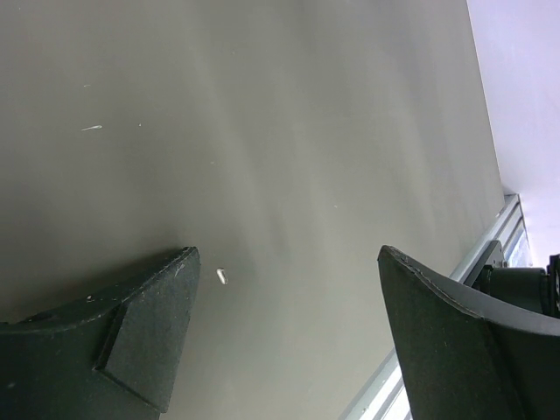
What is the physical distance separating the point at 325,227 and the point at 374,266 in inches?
2.54

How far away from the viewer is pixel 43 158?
0.117 m

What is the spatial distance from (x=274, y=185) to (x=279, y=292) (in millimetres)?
60

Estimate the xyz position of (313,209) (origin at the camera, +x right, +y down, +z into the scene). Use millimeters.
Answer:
(18, -1, 217)

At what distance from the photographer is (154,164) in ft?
0.476

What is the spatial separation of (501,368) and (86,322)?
0.269ft

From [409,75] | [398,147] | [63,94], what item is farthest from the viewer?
[409,75]

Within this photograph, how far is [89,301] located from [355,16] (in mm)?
286

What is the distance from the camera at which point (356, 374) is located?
0.231 meters

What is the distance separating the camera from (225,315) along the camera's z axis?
0.535ft

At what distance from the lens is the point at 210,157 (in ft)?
0.543

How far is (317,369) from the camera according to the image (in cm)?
20.5

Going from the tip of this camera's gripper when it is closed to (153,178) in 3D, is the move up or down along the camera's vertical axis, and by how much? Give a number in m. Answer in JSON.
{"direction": "up", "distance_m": 0.033}

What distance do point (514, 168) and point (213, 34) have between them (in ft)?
2.124

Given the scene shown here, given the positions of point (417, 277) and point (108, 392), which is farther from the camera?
point (417, 277)

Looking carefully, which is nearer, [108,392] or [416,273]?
[108,392]

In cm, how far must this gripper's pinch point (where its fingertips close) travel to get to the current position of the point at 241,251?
3.3

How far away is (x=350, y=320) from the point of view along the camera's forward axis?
23.3 centimetres

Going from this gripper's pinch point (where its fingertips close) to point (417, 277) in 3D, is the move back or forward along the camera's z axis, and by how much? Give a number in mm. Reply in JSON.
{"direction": "back", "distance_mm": 44}

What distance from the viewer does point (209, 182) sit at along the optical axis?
164mm

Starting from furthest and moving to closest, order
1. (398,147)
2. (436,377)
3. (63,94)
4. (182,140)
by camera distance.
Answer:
(398,147) > (182,140) > (63,94) > (436,377)

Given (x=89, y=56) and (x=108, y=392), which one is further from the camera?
(x=89, y=56)

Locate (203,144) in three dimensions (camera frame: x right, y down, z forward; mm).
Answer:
(-39, -32, 164)

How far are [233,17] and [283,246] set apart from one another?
0.422 ft

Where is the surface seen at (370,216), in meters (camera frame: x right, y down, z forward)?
(0.066, 0.005, 0.263)

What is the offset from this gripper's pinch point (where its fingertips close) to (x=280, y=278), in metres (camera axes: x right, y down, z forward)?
(-0.003, 0.019, 0.042)

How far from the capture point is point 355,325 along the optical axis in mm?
236
